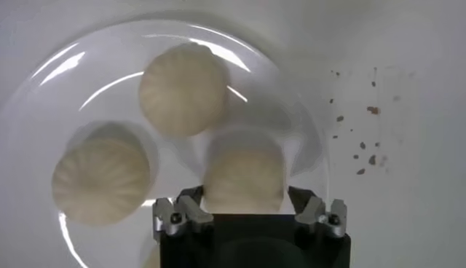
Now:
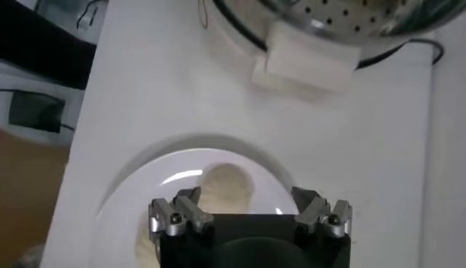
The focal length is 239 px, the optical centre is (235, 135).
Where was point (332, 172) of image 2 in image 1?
[333, 52]
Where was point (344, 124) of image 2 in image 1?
out of view
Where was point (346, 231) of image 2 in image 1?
on the gripper
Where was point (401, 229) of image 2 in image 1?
[440, 121]
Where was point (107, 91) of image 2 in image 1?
out of view
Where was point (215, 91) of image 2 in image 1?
out of view
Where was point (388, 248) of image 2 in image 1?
[423, 149]
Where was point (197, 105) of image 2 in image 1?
out of view
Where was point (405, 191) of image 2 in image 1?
[442, 66]
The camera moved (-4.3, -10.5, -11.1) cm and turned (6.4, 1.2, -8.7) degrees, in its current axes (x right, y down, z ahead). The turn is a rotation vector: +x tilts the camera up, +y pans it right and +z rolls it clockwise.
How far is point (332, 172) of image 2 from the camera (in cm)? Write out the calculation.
Same point in image 1: (333, 52)
Lens distortion: small
Without the rotation = (333, 52) rotated by (-6.4, -1.2, 8.7) degrees = (334, 96)
Parallax in y = 96 − 172 = -76 px
Pixels from centre = 96 − 135 = -39 px
Depth = (focal length × move down − pixels from centre × move ahead) ÷ parallax = (239 × (-10.5) − (-39) × (-11.1)) ÷ (-76) = (-2509.5 − 432.9) ÷ (-76) = -2942.4 ÷ (-76) = 38.7 cm
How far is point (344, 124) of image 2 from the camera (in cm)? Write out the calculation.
Same point in image 1: out of view, so can't triangulate
Estimated depth ≈ 39.3 cm
